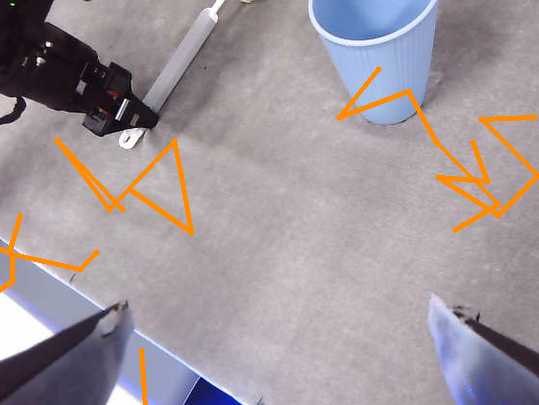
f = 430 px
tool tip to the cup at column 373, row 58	8 inches
